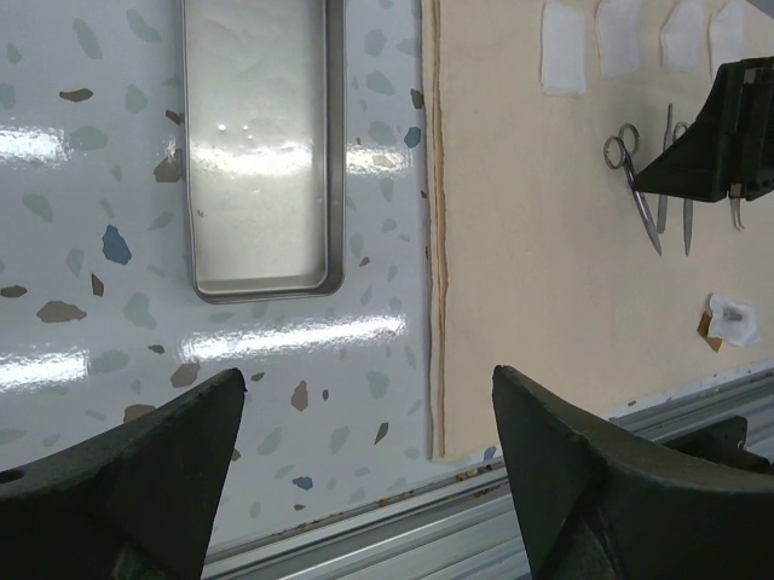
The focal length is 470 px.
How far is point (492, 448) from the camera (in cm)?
40.4
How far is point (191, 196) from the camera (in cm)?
26.8
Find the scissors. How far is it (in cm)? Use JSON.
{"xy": [619, 139], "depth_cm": 42.6}
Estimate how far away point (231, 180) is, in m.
0.277
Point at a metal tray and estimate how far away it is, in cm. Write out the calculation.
Location: (264, 59)
Endpoints: (187, 151), (344, 149)
Size in pixels = sqrt((344 - 187)**2 + (151 - 149)**2) = 157 px
True size ~ 9.5 cm
Distance from the camera = focal length * true size / size in pixels = 470 * 9.5 / 157 = 28.4 cm
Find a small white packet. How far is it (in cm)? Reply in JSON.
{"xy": [734, 320], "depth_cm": 55.8}
